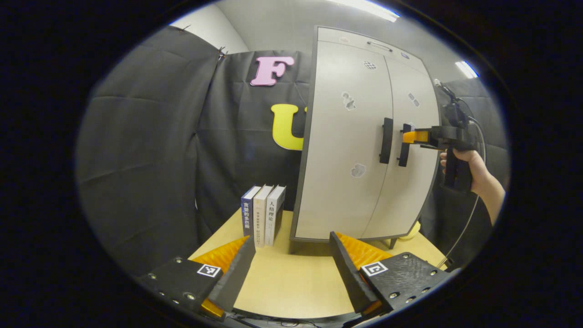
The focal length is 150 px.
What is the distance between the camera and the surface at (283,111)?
838 millimeters.

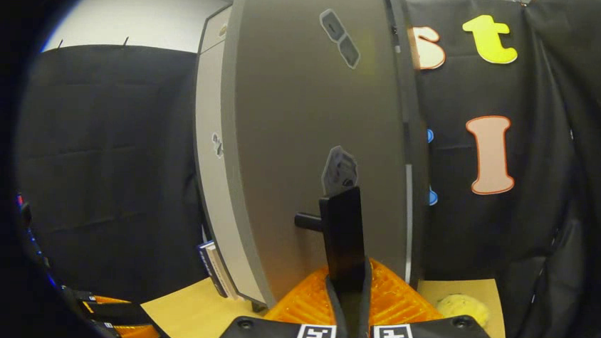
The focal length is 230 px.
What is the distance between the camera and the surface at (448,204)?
621 millimeters.

